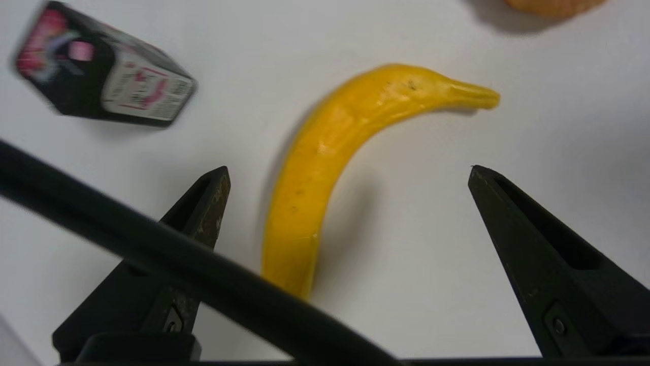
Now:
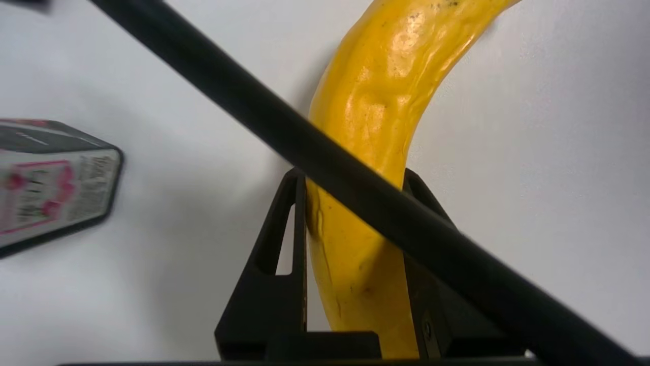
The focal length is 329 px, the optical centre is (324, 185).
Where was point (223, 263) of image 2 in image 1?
[236, 184]
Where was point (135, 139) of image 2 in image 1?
[208, 78]
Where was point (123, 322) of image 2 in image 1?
[152, 203]
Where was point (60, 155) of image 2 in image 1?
[164, 71]
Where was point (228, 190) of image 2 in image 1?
[257, 135]
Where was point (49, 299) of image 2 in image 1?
[107, 170]
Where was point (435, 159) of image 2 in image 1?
[404, 160]
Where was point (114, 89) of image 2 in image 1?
[206, 40]
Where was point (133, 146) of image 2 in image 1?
[204, 83]
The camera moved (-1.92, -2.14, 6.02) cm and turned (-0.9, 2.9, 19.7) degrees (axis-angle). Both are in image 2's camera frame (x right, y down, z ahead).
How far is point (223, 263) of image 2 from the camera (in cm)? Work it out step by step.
Match in image 1: (236, 184)
Lens distortion: small
Corrected for the turn = (236, 184) rotated by (0.9, -2.9, -19.7) degrees = (222, 212)
Disparity in y = 212 - 263 = -51 px
Pixels from centre = 212 - 185 = 27 px
Depth = (focal length · move down - pixels from centre · move ahead) / disparity = (329 · (-2.14) - 27 · 6.02) / (-51) = (-704.06 - 162.54) / (-51) = -866.6 / (-51) = 17.0 cm
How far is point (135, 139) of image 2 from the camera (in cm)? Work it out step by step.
Match in image 1: (208, 78)
Lens distortion: small
Corrected for the turn = (208, 78) rotated by (0.9, -2.9, -19.7) degrees = (157, 119)
Disparity in x = 157 - 135 = 22 px
Pixels from centre = 157 - 324 = -167 px
Depth = (focal length · move right - pixels from centre · move ahead) / disparity = (329 · (-1.92) - (-167) · 6.02) / 22 = (-631.68 - (-1005.34)) / 22 = 373.66 / 22 = 17.0 cm
